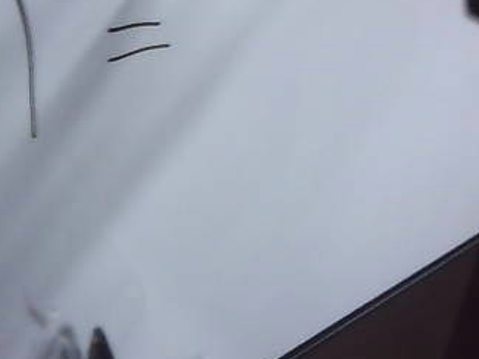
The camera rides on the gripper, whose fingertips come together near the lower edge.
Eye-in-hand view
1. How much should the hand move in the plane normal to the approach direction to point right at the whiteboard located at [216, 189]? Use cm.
4.7 cm to the right and 14.4 cm down
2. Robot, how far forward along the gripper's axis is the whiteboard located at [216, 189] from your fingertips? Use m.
0.225 m
